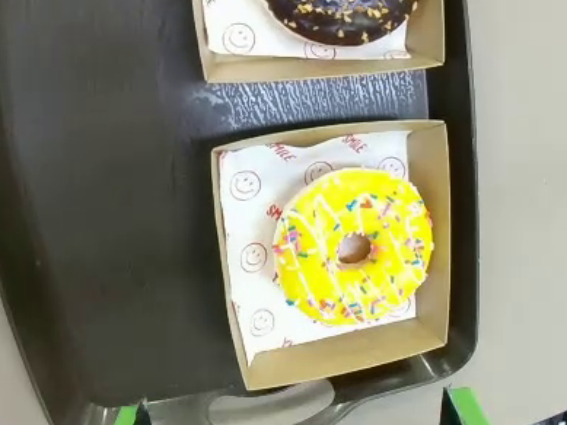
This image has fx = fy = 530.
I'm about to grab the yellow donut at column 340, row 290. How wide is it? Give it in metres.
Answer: 0.092 metres
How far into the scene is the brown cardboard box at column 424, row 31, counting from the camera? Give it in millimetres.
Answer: 273 millimetres
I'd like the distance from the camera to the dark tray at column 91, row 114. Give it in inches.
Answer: 10.6 inches
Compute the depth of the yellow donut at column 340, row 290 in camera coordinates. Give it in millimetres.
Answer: 296 millimetres
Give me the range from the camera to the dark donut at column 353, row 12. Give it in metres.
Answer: 0.247 metres
